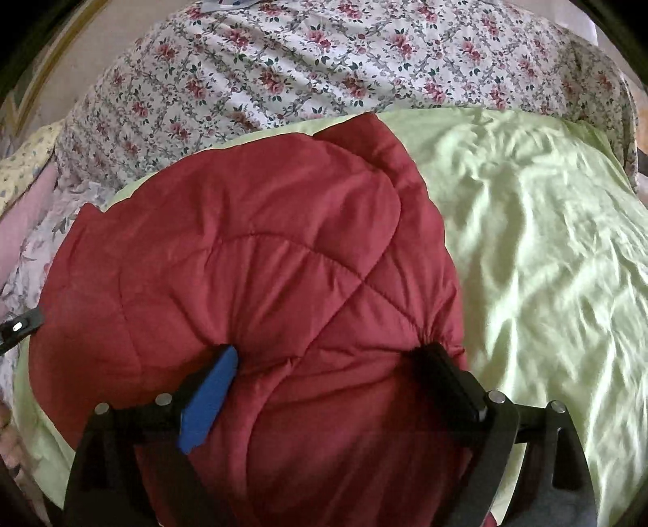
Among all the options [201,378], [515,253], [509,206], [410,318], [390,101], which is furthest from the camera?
[390,101]

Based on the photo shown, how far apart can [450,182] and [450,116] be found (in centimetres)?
20.7

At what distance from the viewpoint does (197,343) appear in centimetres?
10.7

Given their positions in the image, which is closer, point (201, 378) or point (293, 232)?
point (201, 378)

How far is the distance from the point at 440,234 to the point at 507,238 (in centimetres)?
9.6

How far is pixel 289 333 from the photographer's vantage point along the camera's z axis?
104 mm

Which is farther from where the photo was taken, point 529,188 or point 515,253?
point 529,188

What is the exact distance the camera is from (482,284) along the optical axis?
15.3cm

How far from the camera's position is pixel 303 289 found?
111 mm

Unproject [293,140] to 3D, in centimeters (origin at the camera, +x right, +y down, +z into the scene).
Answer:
(-2.7, -10.2, 16.4)

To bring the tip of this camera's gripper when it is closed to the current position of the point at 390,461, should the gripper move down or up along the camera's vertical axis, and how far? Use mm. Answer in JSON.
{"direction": "down", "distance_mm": 33}

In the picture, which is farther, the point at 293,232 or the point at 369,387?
the point at 293,232

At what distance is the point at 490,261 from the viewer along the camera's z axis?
0.164 metres

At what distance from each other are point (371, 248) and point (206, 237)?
0.295 ft

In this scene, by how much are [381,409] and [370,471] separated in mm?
27

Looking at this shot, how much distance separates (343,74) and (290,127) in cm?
13.5

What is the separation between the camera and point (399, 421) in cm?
8.5

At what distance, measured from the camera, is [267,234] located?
0.126 metres

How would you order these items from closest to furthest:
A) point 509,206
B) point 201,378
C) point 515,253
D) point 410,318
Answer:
point 201,378 → point 410,318 → point 515,253 → point 509,206

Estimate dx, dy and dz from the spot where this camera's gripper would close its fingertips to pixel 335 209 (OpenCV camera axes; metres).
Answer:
(0.002, -0.073, 0.001)

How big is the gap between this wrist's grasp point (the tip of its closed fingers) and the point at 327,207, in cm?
7.4

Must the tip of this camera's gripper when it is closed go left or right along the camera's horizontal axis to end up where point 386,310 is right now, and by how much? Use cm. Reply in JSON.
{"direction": "right", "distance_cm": 2.4}

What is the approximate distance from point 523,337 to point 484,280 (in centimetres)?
5.0

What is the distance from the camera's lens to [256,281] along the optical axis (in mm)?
115

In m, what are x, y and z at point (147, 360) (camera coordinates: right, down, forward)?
(-0.095, 0.043, 0.100)

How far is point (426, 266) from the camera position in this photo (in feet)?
0.382

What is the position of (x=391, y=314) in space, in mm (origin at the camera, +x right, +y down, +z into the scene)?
(28, 17, 107)
